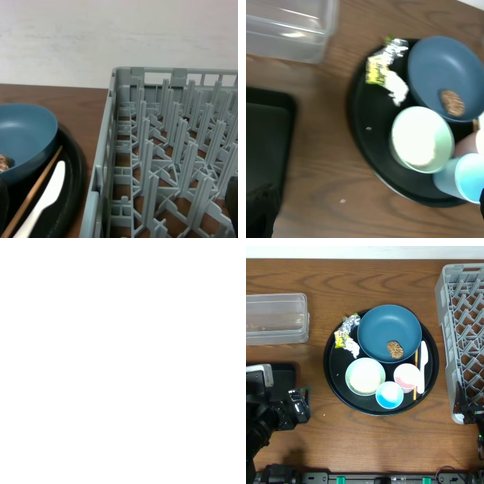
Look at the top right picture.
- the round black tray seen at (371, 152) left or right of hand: Left.
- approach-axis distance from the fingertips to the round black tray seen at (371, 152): 244 millimeters.
